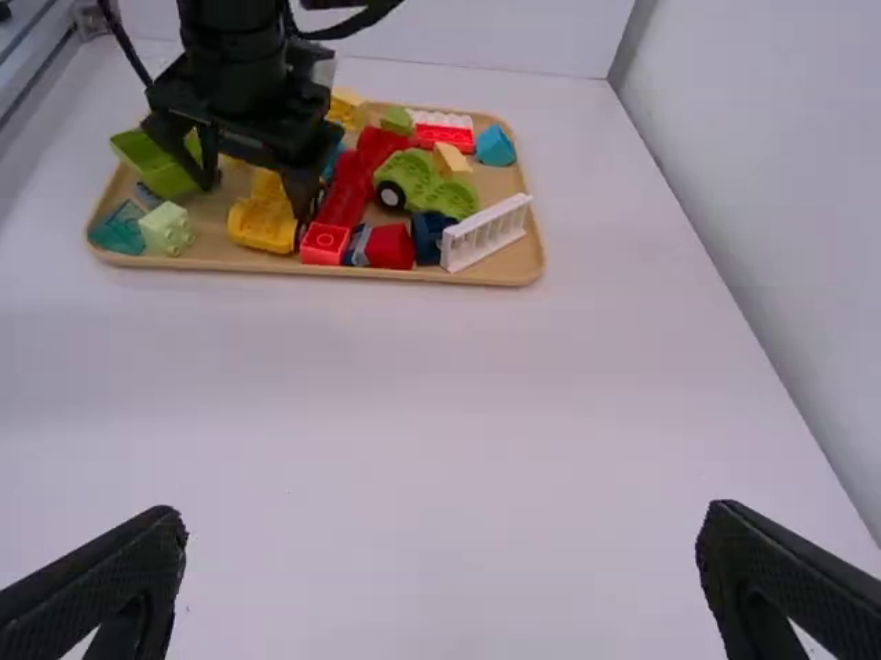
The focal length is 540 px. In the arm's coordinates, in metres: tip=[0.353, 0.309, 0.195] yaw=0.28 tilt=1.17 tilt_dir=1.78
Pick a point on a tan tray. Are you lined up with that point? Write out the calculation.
Tan tray: pixel (512, 268)
Going straight down, the gripper lands: below the picture
Error right in the picture ~ 0.094 m
Error up in the picture ~ 0.323 m
Picture right, in the arm's axes = (cos(yaw), sin(yaw)) = (cos(0.28), sin(0.28)) = (0.961, 0.276)
Picture up, in the arm's axes = (-sin(yaw), cos(yaw)) = (-0.276, 0.961)
Move = error right * picture right + error up * picture up = 0.094 * (0.961, 0.276) + 0.323 * (-0.276, 0.961) = (0.001, 0.336) m
Goal = tip + move = (0.353, 0.309) + (0.001, 0.336) = (0.354, 0.645) m
Length of the move = sqrt(0.001**2 + 0.336**2) = 0.336 m
Lined up (within 0.02 m)? 0.336 >= 0.02, so no
